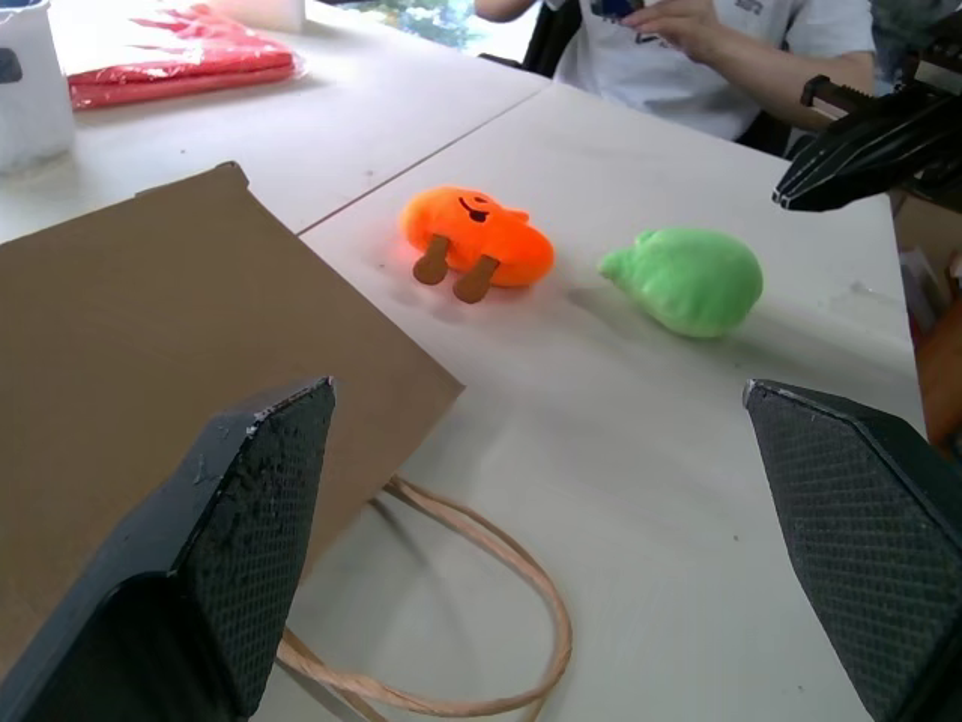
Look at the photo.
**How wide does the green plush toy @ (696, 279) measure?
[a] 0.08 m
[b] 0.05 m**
a

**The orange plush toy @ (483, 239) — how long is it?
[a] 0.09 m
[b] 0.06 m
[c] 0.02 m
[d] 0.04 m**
a

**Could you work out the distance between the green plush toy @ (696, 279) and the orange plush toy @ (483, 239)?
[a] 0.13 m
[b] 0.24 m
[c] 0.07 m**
a

